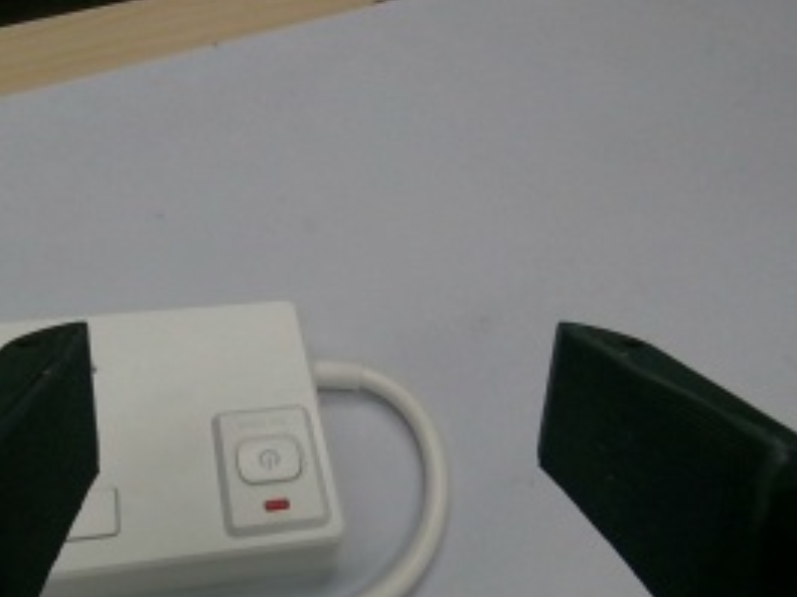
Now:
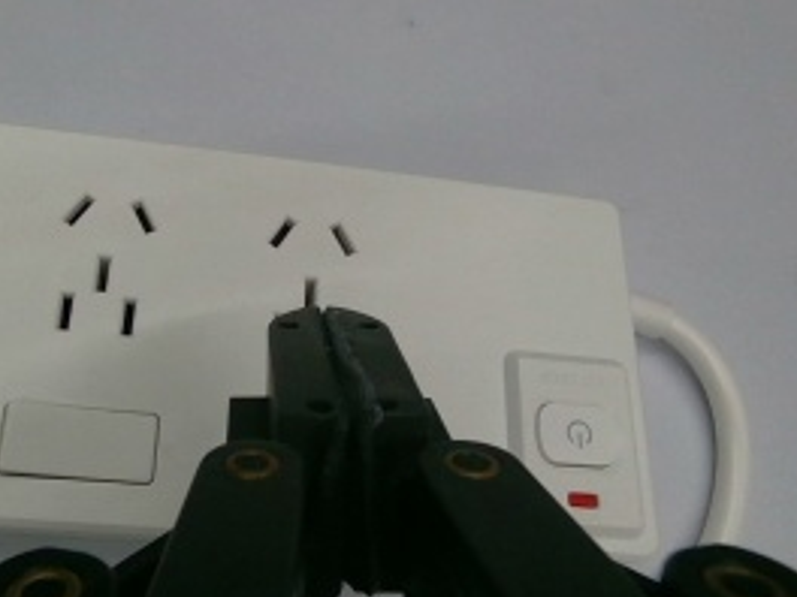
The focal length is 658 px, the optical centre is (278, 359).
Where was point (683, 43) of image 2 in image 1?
[366, 189]
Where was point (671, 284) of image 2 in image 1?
[375, 351]
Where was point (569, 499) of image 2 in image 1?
[265, 505]
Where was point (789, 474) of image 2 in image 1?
[487, 468]
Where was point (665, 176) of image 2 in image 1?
[362, 278]
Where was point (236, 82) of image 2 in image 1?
[32, 279]
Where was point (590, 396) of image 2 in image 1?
[277, 432]
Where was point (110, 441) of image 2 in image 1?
out of view
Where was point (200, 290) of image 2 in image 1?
out of view
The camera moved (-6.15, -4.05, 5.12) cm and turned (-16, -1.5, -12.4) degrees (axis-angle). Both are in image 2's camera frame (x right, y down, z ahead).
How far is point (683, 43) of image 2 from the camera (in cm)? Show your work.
In image 1: (366, 189)
Lens distortion: small
Without the rotation = (366, 189) rotated by (16, 1.5, 12.4) degrees = (455, 1)
Parallax in x = 455 - 683 = -228 px
Pixels from centre = 455 - 278 = 177 px
Depth = (focal length × move right - pixels from centre × move ahead) / parallax = (658 × (-6.15) - 177 × 5.12) / (-228) = (-4046.7 - 906.24) / (-228) = -4952.94 / (-228) = 21.7 cm
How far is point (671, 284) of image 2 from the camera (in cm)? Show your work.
In image 1: (375, 351)
Lens distortion: small
Without the rotation = (375, 351) rotated by (16, 1.5, 12.4) degrees = (417, 187)
Parallax in x = 417 - 671 = -254 px
Pixels from centre = 417 - 278 = 139 px
Depth = (focal length × move right - pixels from centre × move ahead) / parallax = (658 × (-6.15) - 139 × 5.12) / (-254) = (-4046.7 - 711.68) / (-254) = -4758.38 / (-254) = 18.7 cm
